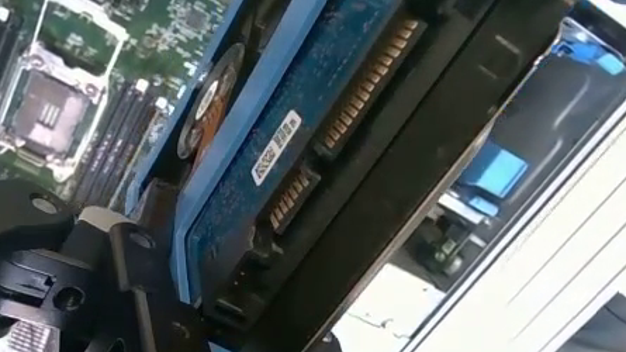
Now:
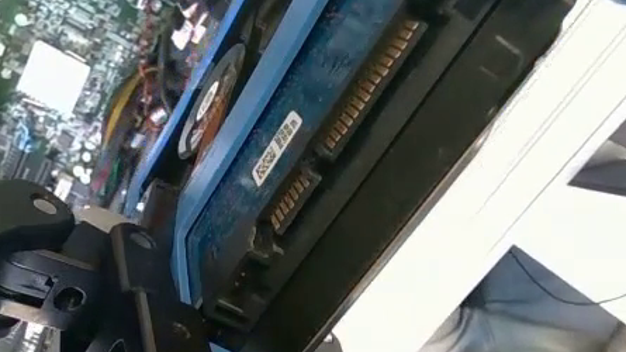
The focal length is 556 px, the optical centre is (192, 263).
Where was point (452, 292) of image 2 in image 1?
[562, 328]
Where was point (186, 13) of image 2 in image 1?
hidden
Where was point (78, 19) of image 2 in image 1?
hidden
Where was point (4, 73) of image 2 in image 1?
hidden
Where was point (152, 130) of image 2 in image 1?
hidden
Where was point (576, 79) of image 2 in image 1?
out of view
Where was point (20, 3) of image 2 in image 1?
hidden
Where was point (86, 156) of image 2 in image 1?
hidden
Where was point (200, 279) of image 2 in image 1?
on the gripper
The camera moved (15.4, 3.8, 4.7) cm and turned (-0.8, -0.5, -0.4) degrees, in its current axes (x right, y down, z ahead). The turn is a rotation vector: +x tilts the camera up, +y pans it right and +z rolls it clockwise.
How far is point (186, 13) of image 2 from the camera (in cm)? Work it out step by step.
In image 1: hidden, so can't triangulate
Depth ≈ 37.4 cm
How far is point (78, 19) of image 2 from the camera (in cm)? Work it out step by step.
In image 1: hidden, so can't triangulate
Depth ≈ 41.4 cm
